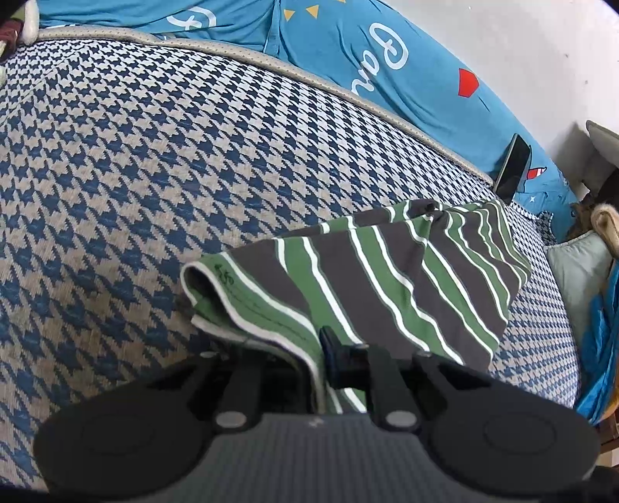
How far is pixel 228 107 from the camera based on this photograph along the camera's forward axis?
243 millimetres

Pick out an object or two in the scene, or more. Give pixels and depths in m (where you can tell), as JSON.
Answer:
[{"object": "grey pillow", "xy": [577, 271]}, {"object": "houndstooth bed cover", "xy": [155, 154], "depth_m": 0.183}, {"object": "dark phone", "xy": [513, 166], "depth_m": 0.522}]

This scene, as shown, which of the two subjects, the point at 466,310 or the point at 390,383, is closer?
the point at 390,383

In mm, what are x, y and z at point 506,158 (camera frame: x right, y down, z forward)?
(433, -237, 512)

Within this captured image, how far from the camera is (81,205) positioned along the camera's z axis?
0.138m

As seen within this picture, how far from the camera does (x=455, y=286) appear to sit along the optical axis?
26.5 cm

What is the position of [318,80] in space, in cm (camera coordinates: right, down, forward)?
(0.4, -26.7, 35.8)

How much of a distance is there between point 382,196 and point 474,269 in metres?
0.136

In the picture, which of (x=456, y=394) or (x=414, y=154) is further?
(x=414, y=154)

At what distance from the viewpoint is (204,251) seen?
0.172m

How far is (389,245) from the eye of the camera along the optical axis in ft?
0.796

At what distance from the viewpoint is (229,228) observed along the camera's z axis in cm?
18.8

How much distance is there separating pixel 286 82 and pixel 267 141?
0.149 metres

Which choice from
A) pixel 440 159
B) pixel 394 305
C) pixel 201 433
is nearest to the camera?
pixel 201 433

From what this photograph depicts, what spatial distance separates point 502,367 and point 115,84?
51.1 cm

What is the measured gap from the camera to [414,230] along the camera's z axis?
10.64 inches

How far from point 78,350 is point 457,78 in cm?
61.4

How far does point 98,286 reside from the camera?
126 millimetres
